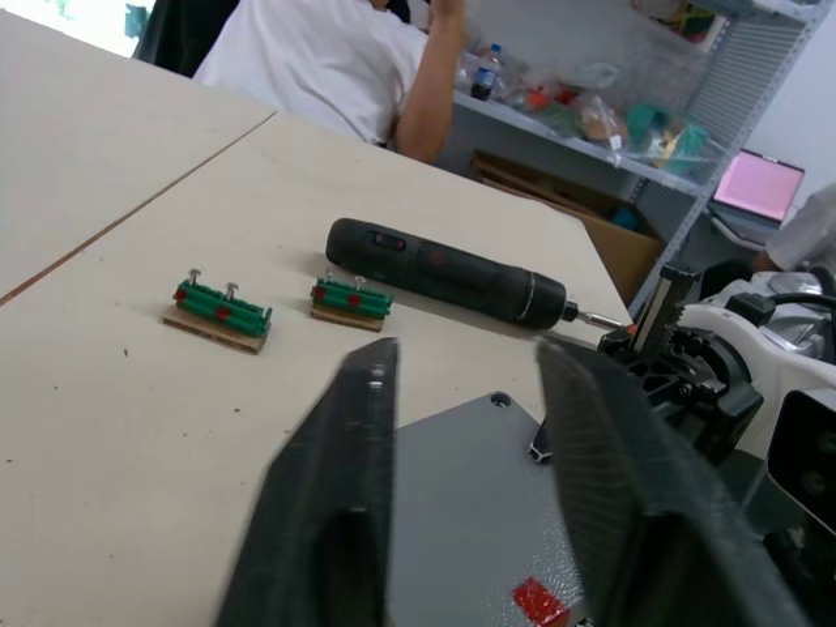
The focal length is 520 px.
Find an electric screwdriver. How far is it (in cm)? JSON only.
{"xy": [520, 297], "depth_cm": 35.1}
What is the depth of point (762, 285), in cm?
26.7
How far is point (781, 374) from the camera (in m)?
0.201
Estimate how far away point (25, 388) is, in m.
0.197
